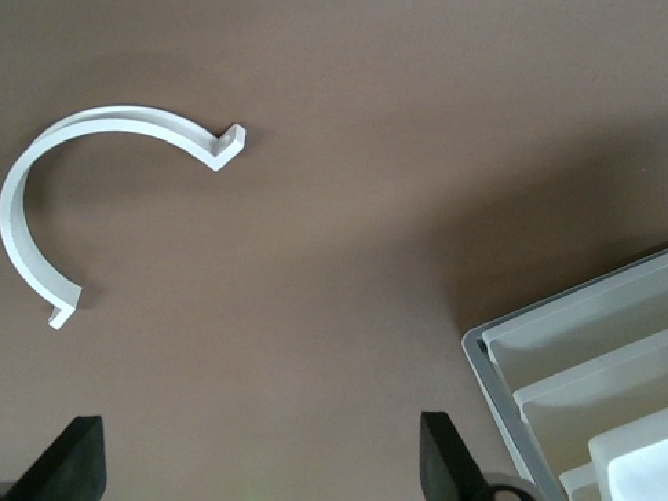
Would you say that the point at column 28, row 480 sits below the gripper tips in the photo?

yes

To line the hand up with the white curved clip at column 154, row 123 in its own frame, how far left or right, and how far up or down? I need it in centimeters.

7.6 to the left, 10.7 up

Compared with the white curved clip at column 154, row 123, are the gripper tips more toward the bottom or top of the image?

bottom

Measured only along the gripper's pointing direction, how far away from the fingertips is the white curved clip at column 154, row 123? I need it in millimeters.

163

